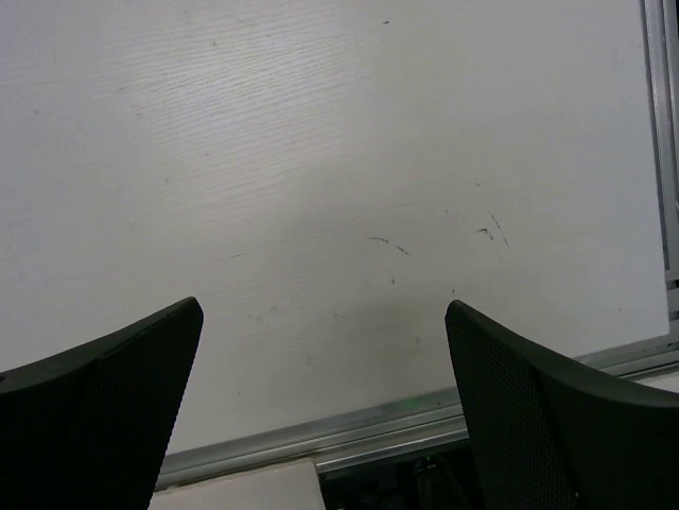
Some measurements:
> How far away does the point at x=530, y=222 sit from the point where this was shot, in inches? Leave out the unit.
13.2
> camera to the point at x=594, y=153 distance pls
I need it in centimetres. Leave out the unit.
32.6
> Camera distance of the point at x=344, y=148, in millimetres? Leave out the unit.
317
